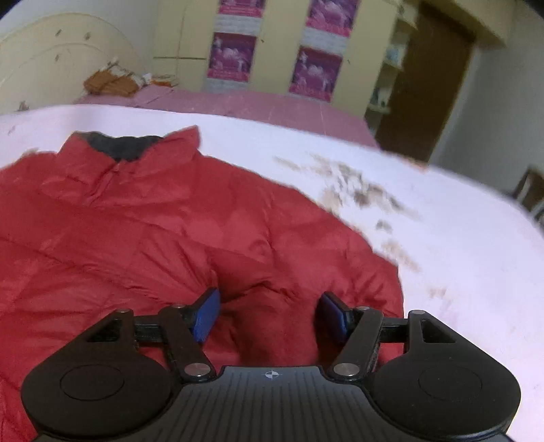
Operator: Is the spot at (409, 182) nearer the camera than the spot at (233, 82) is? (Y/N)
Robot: Y.
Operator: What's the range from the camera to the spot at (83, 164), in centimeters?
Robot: Roughly 21.5 centimetres.
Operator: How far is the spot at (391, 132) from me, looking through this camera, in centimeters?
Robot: 242.1 centimetres, roughly.
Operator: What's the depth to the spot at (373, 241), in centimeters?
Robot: That's 23.4 centimetres.
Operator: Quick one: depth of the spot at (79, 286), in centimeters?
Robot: It's roughly 12.3 centimetres from the lens.
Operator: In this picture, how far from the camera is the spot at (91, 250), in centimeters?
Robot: Roughly 14.4 centimetres from the viewpoint.
